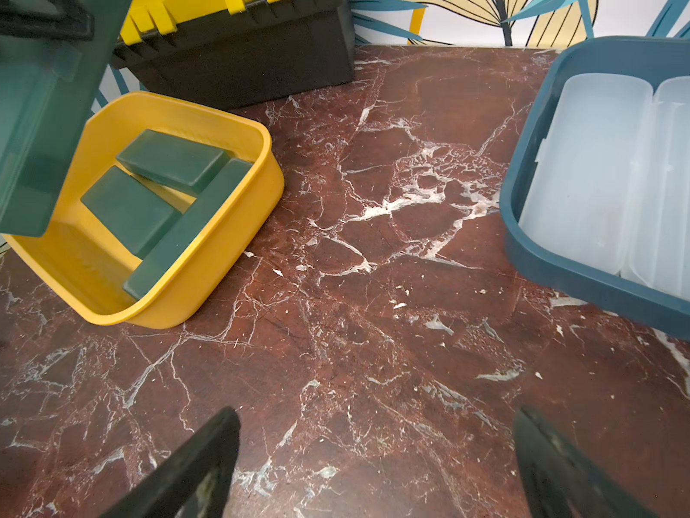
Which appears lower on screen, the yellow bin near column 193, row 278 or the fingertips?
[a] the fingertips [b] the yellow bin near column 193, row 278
a
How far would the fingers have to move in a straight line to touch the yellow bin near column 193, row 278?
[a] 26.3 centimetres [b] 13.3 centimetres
a
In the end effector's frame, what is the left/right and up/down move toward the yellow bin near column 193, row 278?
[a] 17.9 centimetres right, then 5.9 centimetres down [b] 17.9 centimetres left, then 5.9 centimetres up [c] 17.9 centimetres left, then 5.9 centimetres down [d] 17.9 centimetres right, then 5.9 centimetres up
c
